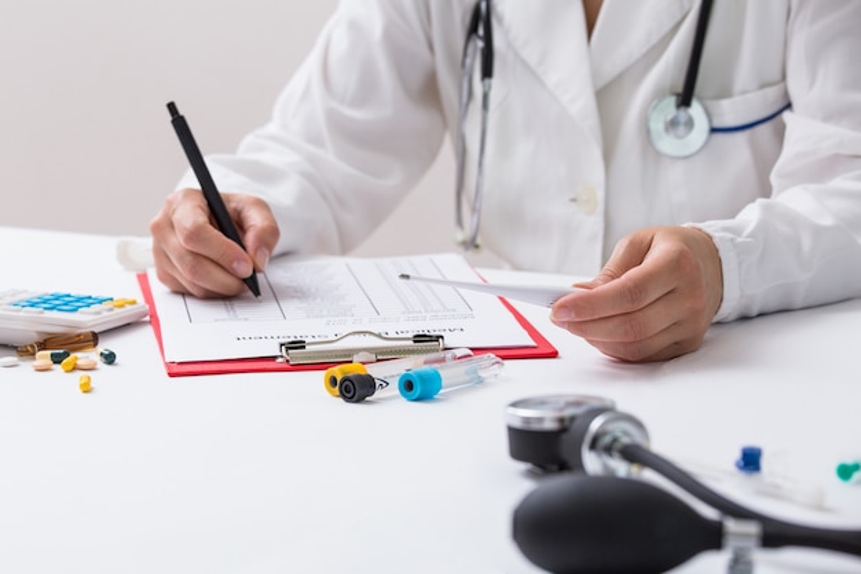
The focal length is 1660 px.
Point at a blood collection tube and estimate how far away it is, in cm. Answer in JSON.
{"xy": [380, 373], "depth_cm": 90.5}
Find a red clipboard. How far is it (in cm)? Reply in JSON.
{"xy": [274, 364], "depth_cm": 94.1}
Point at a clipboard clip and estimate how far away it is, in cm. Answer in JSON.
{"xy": [359, 348], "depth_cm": 94.6}
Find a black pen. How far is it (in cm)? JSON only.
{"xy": [208, 187], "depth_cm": 111.5}
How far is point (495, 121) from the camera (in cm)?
136.6
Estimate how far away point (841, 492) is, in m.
0.755
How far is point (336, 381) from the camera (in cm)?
88.9
